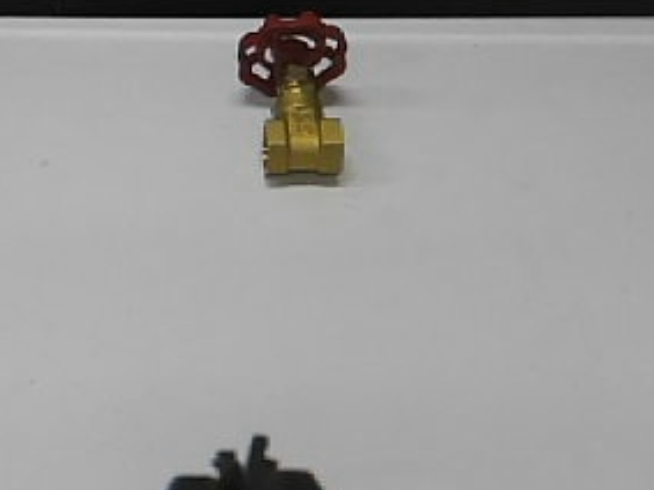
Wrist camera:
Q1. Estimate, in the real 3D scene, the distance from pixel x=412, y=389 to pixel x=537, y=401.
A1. 2 in

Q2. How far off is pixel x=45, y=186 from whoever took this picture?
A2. 19 in

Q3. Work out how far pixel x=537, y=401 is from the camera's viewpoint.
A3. 17 in

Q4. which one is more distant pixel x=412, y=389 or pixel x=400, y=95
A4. pixel x=400, y=95

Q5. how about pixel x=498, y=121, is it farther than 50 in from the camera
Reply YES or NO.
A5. NO

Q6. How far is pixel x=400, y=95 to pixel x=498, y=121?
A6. 2 in

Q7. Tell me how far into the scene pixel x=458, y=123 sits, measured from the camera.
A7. 21 in

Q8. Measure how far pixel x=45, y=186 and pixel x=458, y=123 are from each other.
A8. 8 in

